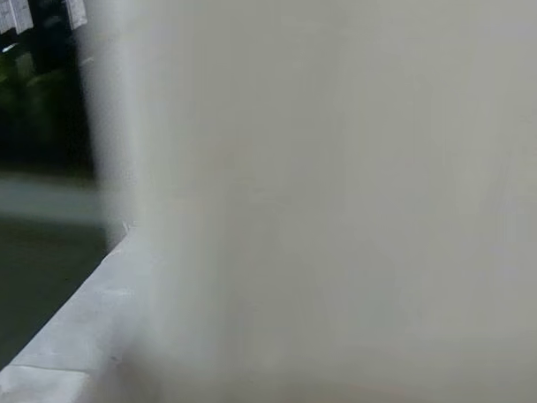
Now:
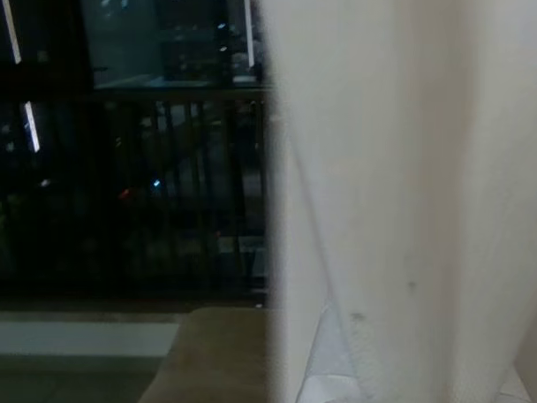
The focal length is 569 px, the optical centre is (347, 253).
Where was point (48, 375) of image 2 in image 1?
[83, 244]
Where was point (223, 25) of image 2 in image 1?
out of view
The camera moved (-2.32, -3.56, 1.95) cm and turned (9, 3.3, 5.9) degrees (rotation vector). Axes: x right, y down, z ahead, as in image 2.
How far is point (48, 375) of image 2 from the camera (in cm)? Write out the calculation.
In image 1: (83, 244)
Lens distortion: small
With the camera's turn undone = (83, 244) rotated by (-9, -3.3, -5.9) degrees = (43, 365)
Parallax in y = 365 - 375 = -10 px
Pixels from centre = 365 - 253 = 112 px
Depth = (focal length * move down - pixels from centre * move ahead) / parallax = (569 * (-3.56) - 112 * 1.95) / (-10) = (-2025.64 - 218.4) / (-10) = -2244.04 / (-10) = 224.4 cm
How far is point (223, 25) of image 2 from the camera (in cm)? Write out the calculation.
In image 1: out of view, so can't triangulate
Estimated depth: about 189.3 cm
